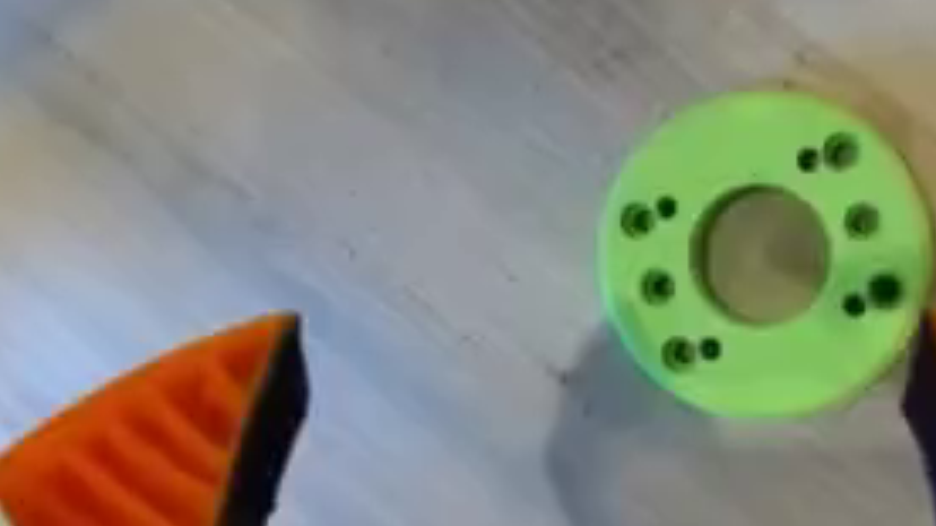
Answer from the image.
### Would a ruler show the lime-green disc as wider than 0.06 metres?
yes

